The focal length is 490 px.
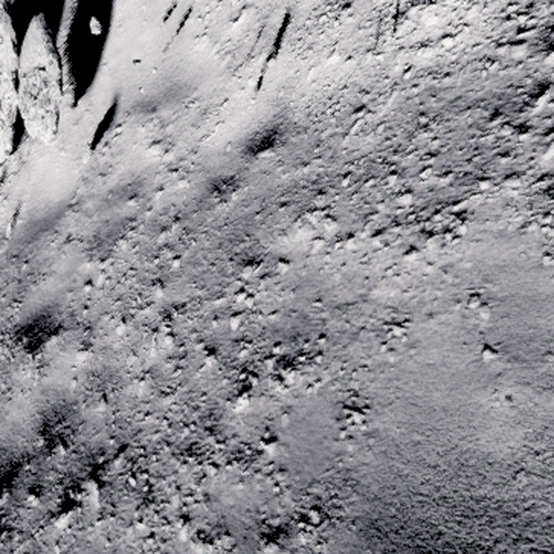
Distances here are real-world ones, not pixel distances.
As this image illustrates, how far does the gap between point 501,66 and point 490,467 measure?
1.69 meters

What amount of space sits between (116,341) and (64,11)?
417 cm

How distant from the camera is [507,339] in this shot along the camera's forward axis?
5.29 ft

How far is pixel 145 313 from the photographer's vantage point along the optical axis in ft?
10.3

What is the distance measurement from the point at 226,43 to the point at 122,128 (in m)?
1.21

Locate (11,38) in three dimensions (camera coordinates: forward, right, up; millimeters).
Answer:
(5113, -2484, 2299)

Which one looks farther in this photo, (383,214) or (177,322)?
(177,322)

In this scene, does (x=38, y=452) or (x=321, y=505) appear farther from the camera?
(x=38, y=452)

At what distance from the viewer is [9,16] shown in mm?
5170

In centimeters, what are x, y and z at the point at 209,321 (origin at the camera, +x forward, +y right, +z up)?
(272, -33, -23)

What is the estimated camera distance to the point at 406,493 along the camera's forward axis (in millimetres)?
1673

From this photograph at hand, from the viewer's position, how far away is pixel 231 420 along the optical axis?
7.72 ft

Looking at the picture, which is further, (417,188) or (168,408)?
(168,408)

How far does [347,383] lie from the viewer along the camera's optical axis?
200cm

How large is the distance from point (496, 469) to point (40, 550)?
255 cm

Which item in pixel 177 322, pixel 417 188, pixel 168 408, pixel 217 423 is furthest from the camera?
pixel 177 322

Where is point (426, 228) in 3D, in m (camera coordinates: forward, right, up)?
(2.00, 0.65, 0.21)

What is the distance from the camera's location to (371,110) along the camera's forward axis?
2.50m

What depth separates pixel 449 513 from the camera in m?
1.55

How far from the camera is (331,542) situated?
1.80 metres

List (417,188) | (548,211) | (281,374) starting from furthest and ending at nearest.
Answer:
(281,374) → (417,188) → (548,211)

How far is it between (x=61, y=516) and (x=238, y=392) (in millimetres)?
1328

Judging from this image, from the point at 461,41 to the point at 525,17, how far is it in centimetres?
31
